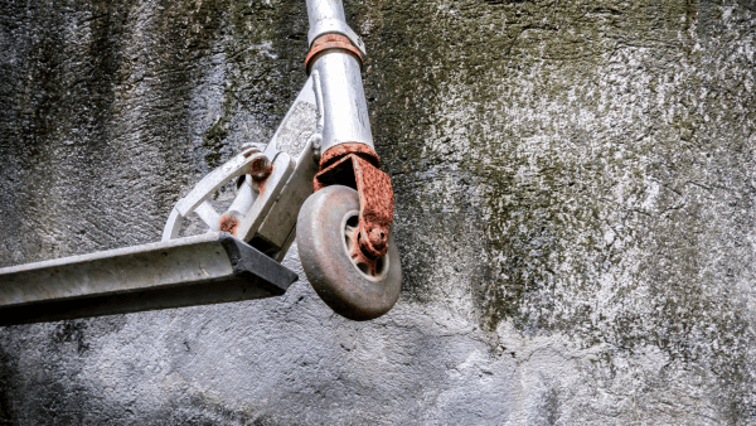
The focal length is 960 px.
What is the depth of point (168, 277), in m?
0.701
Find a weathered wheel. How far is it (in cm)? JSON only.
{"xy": [338, 261], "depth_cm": 66.1}
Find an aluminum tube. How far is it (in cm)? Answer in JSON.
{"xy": [343, 101], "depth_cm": 74.1}
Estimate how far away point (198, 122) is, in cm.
95.0
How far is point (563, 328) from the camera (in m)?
0.814
